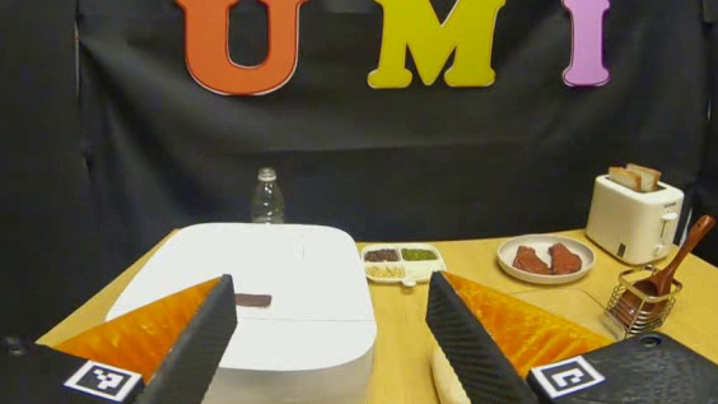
Which of these two is further from the camera: the spot at (x=632, y=154), the chopstick holder at pixel (x=643, y=301)?

the spot at (x=632, y=154)

How much distance separates the camera from the spot at (x=96, y=70)? A rough figure will do. Write numbers in words.

eight hundred twenty-five millimetres

Is the spot at (x=450, y=242) in excess of 400 millimetres from the lens? Answer yes or no.

yes

Find the depth of the spot at (x=59, y=312). A rough figure will do. Write numbers in words.

eight hundred twenty-six millimetres

Need depth of the spot at (x=476, y=135) from the camera. A rough figure will do. Write numbers in words.

one thousand thirty-seven millimetres

camera to the spot at (x=467, y=102) distance pls
A rough figure will do. Write numbers in words.

one thousand one millimetres

Depth estimate for the spot at (x=269, y=54), please. A rough figure will do. Write numbers in words.

eight hundred eighty-seven millimetres

What is the direct line distance between the spot at (x=476, y=135) and the chopstick holder at pixel (x=643, y=301)? A rough figure will do. Write numbers in words.

six hundred ninety-seven millimetres

